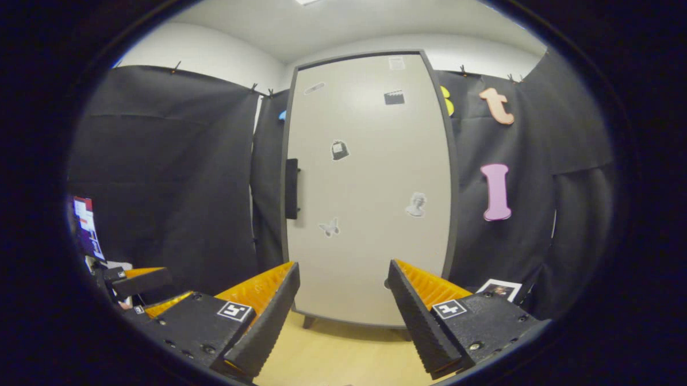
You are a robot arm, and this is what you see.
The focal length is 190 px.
What's the camera's distance to the cabinet door located at (367, 188)? Answer in a sentence. The cabinet door located at (367, 188) has a depth from the camera of 343 mm.
Straight-line distance, point (424, 83) to the cabinet door located at (367, 188)? Answer in a sentence. The direct distance between point (424, 83) and the cabinet door located at (367, 188) works out to 279 mm.
Is point (400, 113) nearer the camera than point (334, 114) is? True or false? true
Am I right that point (375, 166) is closer to the camera than point (472, 284), or not? True or false? true
Hey, which is nearer the camera, point (180, 212) or point (452, 236)? Answer in a sentence. For point (180, 212) versus point (452, 236), closer to the camera is point (452, 236).
I want to know how far point (424, 83) is from the camera. Answer in a sentence. The distance between the lens and point (424, 83) is 290 mm.
Work out how far point (375, 166) is from point (452, 236). Answer in a sentence. Going straight from point (375, 166) to point (452, 236) covers 203 mm.
